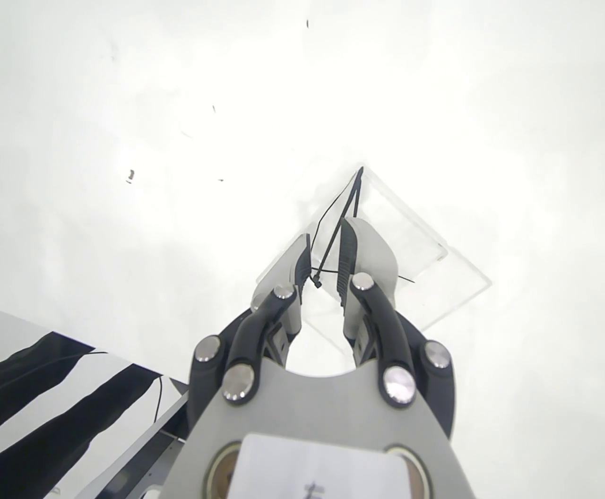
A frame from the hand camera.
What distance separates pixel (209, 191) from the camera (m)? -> roughly 0.162 m
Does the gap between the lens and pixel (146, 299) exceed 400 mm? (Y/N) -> N
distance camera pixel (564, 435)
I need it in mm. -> roughly 177 mm
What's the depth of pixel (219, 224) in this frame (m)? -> roughly 0.168 m
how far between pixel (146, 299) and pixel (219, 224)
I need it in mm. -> roughly 118 mm
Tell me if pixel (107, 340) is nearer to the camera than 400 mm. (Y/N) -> Y
